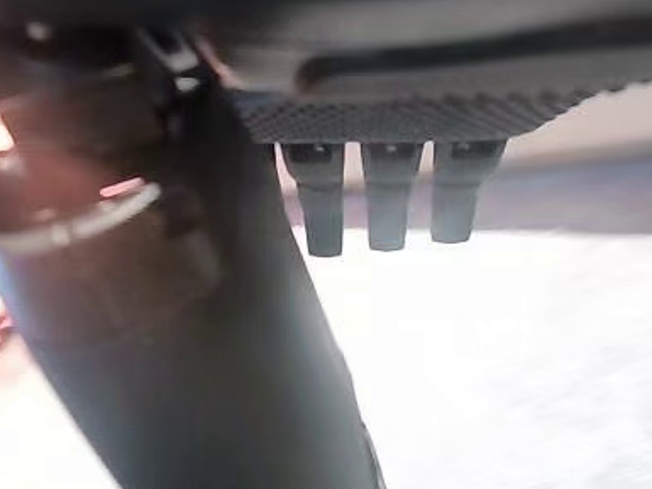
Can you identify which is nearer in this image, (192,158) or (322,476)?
(192,158)

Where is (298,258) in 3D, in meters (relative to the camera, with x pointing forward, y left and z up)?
(0.087, 0.004, -0.002)

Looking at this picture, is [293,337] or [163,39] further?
[293,337]

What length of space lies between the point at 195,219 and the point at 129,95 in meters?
0.017

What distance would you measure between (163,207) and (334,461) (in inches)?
2.34

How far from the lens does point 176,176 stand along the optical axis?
2.75 inches

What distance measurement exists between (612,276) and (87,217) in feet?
2.412

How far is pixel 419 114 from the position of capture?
0.252 ft

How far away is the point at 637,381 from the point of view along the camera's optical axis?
0.524 metres

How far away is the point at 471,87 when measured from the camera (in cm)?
6.3

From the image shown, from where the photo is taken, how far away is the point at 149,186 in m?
0.069

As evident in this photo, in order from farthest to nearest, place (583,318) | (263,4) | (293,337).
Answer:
(583,318) → (293,337) → (263,4)

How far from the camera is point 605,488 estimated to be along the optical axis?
0.453 metres

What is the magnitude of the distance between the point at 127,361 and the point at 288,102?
0.044 meters

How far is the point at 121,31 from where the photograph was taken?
2.38 inches

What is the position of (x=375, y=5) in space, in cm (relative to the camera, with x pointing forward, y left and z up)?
(5.4, -0.5, 2.4)

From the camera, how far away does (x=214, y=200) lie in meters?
0.073

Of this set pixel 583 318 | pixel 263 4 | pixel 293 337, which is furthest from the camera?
pixel 583 318

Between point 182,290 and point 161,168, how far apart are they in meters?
0.017

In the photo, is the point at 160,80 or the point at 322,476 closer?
the point at 160,80

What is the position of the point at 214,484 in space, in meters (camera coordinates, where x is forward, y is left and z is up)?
(0.089, 0.020, -0.043)

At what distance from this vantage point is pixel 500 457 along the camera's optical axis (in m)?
0.552

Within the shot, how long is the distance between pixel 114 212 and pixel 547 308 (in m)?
0.723
